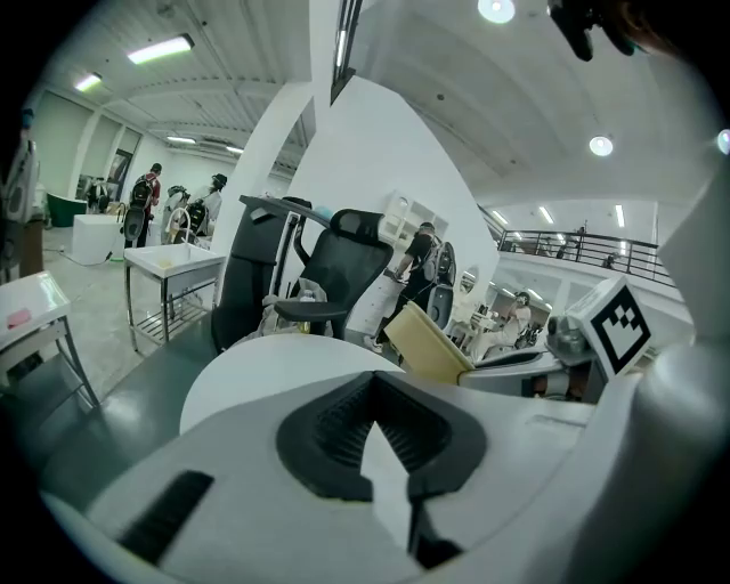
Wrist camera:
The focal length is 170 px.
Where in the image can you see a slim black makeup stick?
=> I can't tell, because I don't see any slim black makeup stick.
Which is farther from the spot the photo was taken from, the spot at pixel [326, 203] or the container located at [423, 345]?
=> The spot at pixel [326, 203].
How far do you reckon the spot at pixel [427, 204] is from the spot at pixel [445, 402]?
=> 2.90 meters.
